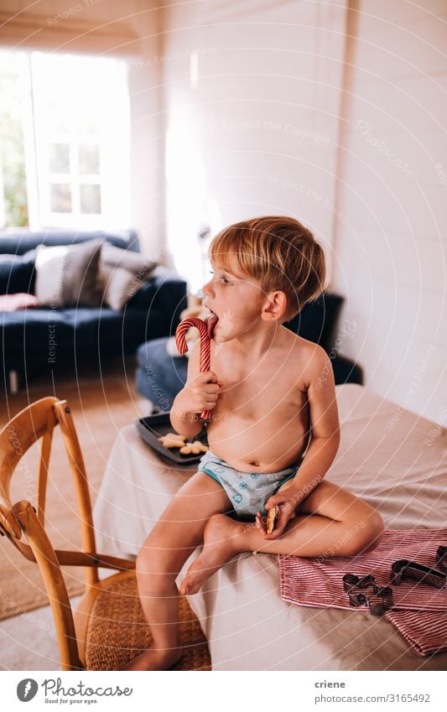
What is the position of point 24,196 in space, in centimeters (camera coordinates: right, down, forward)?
(-108, -87, 341)

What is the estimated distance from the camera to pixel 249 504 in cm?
85

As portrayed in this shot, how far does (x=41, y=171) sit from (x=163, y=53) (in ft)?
3.70

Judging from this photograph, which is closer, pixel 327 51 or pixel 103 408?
pixel 327 51

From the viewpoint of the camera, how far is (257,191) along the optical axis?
4.40ft

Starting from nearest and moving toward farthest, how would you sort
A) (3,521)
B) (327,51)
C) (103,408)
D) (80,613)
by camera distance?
(3,521) < (80,613) < (327,51) < (103,408)

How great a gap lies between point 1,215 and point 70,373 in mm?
1157

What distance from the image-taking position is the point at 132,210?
323 cm

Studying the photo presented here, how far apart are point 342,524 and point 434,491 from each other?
0.29 m

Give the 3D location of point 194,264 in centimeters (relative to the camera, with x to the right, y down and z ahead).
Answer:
(-10, -31, 211)

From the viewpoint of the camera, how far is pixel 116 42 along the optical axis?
2.98 meters

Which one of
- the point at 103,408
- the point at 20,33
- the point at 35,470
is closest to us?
the point at 35,470

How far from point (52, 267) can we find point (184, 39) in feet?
3.57

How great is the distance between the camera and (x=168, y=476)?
1.03 metres

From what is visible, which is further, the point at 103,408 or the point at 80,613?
the point at 103,408

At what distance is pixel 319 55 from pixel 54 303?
1.57 m

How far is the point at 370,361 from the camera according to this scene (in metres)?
1.81

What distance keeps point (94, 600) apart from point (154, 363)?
114cm

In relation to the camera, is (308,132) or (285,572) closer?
(285,572)

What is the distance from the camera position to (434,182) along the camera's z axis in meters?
1.57

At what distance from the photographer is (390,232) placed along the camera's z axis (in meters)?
1.70

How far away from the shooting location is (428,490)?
1.02m

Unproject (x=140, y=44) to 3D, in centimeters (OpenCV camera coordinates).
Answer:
(-40, -150, 302)
